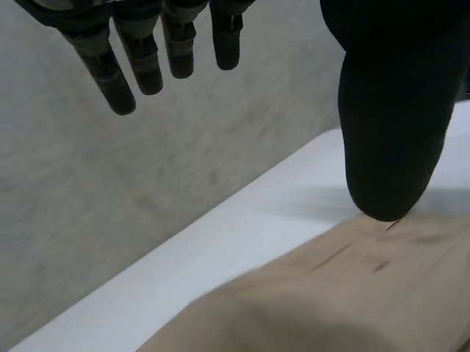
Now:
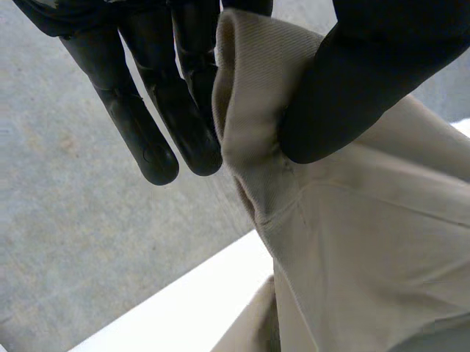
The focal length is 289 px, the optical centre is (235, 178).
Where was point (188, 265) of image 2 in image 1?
[88, 286]
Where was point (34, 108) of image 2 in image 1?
out of view
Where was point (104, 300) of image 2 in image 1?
out of view
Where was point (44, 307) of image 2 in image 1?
out of view
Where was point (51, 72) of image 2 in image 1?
out of view
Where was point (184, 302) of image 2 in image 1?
[73, 334]
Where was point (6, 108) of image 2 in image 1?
out of view
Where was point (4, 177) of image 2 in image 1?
out of view
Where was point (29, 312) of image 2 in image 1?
out of view
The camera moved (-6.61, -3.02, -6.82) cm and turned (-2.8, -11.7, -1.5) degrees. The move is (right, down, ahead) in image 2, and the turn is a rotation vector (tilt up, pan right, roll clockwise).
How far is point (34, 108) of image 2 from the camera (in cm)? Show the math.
Match in image 1: out of view, so can't triangulate
Depth by eye ~ 60.7 cm
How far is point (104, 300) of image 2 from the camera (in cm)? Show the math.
Match in image 1: out of view, so can't triangulate
Depth by eye ~ 67.1 cm
